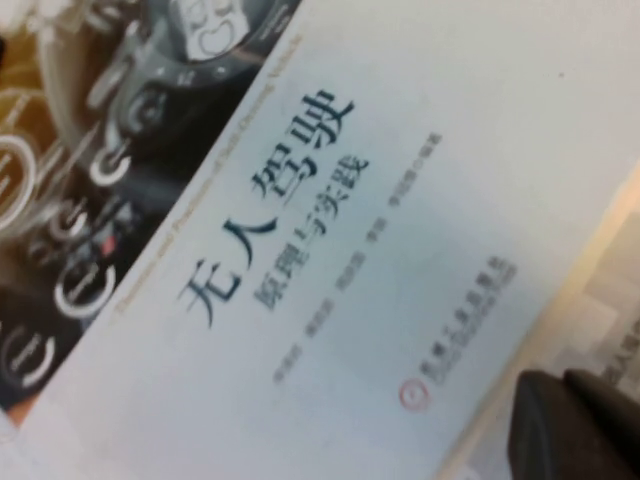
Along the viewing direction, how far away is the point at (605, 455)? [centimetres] The depth is 8.4 centimetres.
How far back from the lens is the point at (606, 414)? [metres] I'd estimate 0.096 metres.
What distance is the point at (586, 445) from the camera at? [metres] Depth: 0.087 metres.
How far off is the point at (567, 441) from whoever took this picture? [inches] Its depth is about 3.5 inches.
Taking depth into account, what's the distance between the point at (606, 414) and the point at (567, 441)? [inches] ~0.5 inches
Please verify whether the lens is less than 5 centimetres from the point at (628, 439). nope
